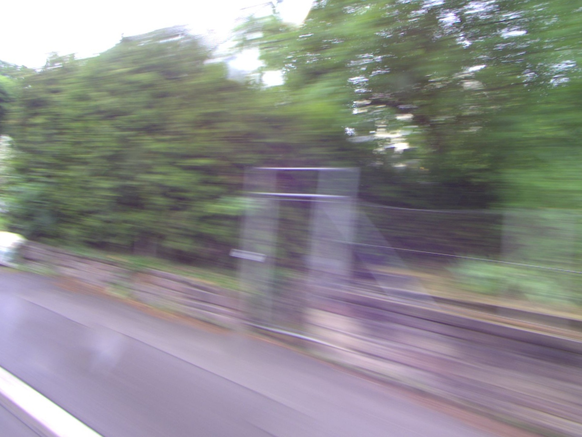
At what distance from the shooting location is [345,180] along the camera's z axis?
7343 mm

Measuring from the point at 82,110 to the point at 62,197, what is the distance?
60.6 inches

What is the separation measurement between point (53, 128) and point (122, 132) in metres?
1.94

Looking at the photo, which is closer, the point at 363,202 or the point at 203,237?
the point at 203,237

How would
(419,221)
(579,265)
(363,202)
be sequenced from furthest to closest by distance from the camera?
(419,221)
(363,202)
(579,265)

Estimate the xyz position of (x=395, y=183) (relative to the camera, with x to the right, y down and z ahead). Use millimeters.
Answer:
(2581, -826, 8727)

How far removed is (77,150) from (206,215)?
9.43 feet

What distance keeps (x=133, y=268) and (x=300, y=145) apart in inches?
127

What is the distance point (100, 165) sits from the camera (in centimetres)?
610

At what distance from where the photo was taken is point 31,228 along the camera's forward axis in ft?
23.5

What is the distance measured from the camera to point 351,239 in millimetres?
7294

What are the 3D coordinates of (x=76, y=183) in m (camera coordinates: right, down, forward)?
(-3.80, -0.60, 6.60)

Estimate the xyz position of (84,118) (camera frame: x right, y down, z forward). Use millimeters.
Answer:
(-3654, -1710, 6609)

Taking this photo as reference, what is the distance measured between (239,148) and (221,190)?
0.77m

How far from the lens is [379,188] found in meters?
8.39

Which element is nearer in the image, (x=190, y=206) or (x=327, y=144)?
(x=190, y=206)

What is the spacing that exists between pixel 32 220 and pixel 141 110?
3605 millimetres

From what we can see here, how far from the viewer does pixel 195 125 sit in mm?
5461

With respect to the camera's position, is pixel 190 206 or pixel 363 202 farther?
pixel 363 202

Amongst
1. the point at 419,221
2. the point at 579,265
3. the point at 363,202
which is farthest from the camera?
the point at 419,221

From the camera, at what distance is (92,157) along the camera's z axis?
20.2 feet

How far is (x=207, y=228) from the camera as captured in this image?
5333 mm

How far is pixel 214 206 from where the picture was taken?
16.8ft
